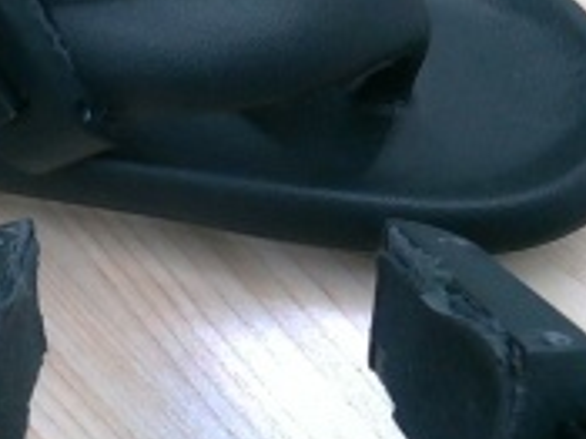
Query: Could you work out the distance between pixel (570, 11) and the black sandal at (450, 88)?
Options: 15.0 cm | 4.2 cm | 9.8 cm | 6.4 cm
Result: 4.2 cm
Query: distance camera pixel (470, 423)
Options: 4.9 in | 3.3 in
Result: 3.3 in
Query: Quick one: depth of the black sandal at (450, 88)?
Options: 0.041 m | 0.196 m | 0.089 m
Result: 0.196 m
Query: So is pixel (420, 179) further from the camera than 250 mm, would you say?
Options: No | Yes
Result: No
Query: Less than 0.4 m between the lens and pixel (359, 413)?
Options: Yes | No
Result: Yes
